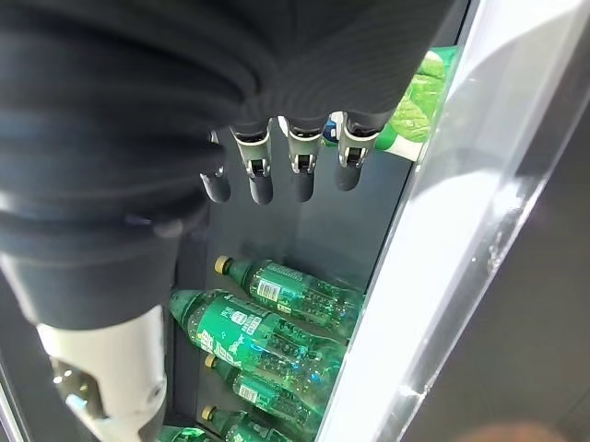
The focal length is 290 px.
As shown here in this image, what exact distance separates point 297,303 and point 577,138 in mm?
284

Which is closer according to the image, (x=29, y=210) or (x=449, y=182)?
(x=29, y=210)

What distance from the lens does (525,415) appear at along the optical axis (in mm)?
157

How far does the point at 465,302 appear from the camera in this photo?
13.9cm

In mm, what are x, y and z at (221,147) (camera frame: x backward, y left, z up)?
(-66, 13, 20)

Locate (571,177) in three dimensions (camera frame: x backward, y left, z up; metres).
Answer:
(-0.108, -0.109, 0.022)

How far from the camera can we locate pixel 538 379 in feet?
0.484

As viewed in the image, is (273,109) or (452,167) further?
(452,167)

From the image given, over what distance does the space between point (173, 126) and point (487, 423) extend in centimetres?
22.2

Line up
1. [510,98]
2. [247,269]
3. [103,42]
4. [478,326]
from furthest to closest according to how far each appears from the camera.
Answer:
[247,269]
[478,326]
[510,98]
[103,42]

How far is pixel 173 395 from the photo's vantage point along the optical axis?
61.0cm

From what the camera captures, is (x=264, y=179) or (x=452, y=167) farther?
(x=264, y=179)

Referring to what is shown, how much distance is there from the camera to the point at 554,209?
0.114 m

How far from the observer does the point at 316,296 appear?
1.132ft

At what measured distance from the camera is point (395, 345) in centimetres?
15.9

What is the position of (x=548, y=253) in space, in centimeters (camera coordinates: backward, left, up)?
(-12.2, -11.2, -0.8)

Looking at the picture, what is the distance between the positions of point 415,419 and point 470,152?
0.160m

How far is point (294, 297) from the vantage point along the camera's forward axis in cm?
34.8

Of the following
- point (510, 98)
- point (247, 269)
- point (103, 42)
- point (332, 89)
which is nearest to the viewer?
point (103, 42)

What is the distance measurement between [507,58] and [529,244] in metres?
0.074

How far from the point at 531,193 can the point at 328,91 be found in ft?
0.325

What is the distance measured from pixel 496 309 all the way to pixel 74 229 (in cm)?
16.8

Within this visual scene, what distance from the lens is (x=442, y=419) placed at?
174 millimetres
